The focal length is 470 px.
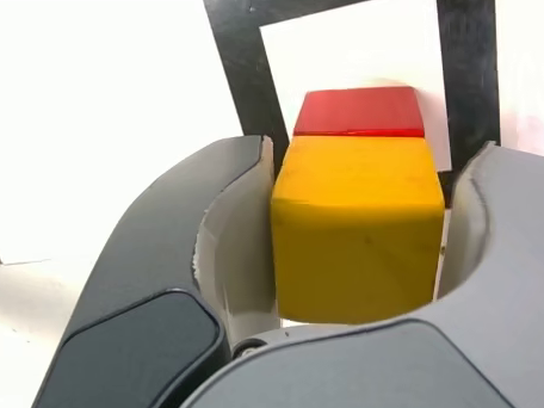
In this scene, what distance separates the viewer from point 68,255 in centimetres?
24.8

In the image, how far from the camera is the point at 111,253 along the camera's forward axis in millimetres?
84

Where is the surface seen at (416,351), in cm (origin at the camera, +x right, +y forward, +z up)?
(1.8, 5.9, -1.8)

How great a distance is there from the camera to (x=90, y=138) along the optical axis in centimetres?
20.6

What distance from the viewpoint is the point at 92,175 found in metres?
0.217

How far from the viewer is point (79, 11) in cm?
17.6

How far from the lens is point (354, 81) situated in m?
0.173

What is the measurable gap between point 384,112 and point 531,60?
0.059 metres

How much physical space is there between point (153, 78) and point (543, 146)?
6.02 inches

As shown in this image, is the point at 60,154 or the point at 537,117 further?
the point at 60,154

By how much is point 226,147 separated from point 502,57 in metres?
0.111

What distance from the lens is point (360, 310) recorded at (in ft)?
0.388

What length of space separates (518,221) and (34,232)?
23.5 cm

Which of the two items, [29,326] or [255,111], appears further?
[29,326]

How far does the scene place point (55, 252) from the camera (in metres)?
0.248

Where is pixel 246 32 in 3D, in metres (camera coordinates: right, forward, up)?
(-0.010, 0.170, 0.063)

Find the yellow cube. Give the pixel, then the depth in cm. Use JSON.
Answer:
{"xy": [357, 245], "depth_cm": 10.9}
